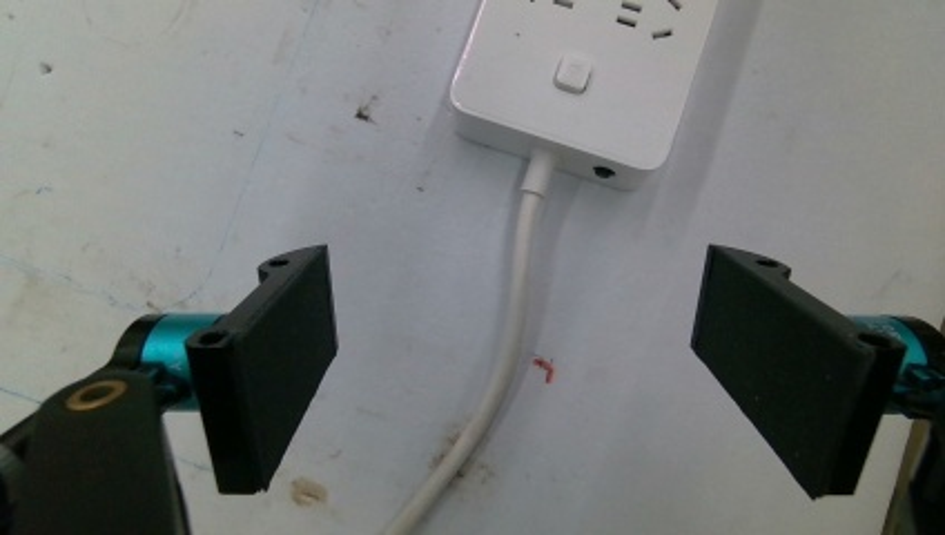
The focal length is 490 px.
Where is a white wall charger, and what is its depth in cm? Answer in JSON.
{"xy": [576, 72], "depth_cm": 18.2}
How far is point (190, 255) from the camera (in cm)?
21.6
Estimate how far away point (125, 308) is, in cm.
21.5
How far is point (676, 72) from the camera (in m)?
0.18
